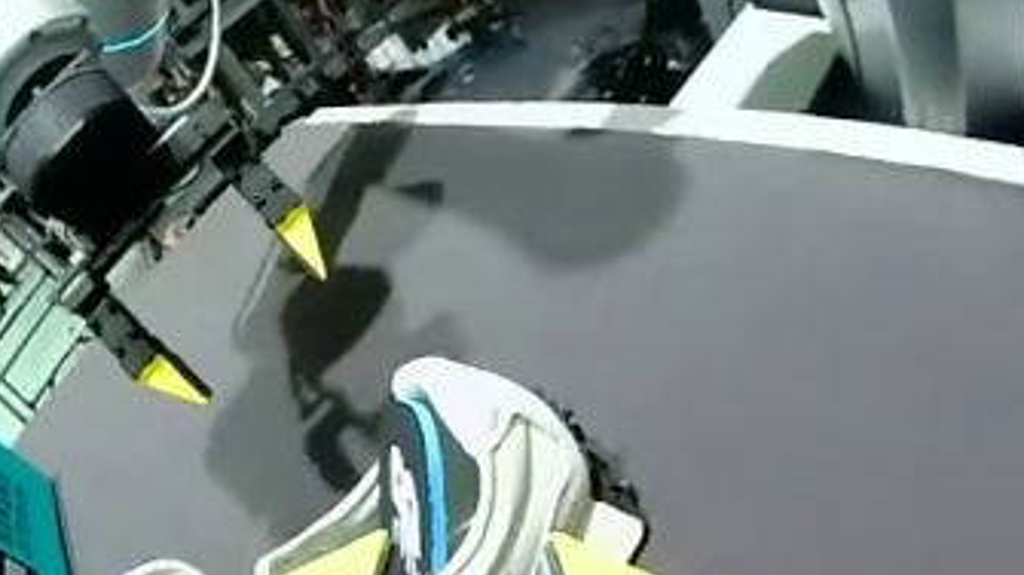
Prompt: Work out how far the shoe tongue @ (432, 481) is from the camera's viewpoint. No need to be exact. Say it as you would aloud.
Response: twenty-two centimetres

Prompt: How long does the shoe tongue @ (432, 481) measure from end to end? No need to be exact. Say it as you would aloud.
Response: seven centimetres

